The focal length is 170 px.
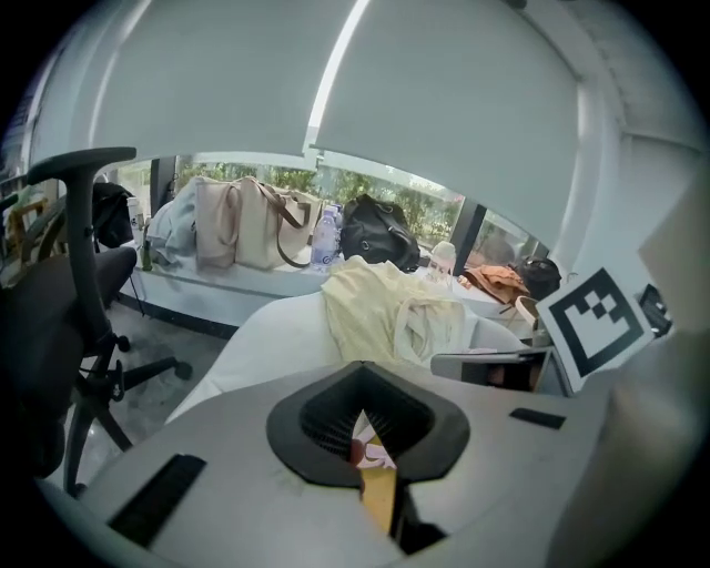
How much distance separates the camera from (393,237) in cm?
62.3

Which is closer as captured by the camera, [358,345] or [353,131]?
[358,345]

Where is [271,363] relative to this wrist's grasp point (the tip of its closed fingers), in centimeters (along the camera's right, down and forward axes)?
(-14.5, 7.3, 12.1)

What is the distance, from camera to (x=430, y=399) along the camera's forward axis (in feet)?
0.204

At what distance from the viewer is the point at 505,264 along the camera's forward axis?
1.152m

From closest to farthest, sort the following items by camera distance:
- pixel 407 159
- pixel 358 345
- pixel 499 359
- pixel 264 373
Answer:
1. pixel 499 359
2. pixel 264 373
3. pixel 358 345
4. pixel 407 159

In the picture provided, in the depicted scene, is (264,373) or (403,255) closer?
(264,373)

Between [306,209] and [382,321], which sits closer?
[382,321]

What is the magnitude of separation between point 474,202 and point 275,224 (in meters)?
0.900

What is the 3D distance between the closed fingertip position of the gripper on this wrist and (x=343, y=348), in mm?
235

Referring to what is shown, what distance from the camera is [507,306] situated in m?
0.696

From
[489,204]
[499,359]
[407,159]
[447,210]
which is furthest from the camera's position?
[447,210]

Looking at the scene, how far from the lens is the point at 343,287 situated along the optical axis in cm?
38.0

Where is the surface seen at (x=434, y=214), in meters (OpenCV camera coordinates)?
(0.472, -0.429, 0.955)

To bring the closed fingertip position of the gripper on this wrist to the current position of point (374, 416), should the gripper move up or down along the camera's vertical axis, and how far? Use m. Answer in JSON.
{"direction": "down", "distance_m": 0.030}

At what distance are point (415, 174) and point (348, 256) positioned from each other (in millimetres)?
418

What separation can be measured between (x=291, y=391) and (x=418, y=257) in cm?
70.7

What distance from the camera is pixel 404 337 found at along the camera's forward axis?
0.366 metres

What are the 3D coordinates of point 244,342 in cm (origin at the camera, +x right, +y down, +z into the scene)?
(-18.8, 9.8, 23.7)

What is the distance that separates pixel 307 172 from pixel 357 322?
0.889 m

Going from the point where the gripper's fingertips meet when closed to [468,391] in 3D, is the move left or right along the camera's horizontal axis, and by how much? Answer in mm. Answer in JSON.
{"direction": "right", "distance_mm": 45}

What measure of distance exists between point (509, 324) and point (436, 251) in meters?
0.733

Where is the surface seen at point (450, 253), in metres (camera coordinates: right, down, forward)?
(0.347, -0.112, 0.580)

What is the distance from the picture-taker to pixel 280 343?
25.8 centimetres

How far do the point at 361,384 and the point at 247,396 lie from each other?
65 millimetres

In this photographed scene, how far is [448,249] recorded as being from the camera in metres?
0.577

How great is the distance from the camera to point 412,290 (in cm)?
43.1
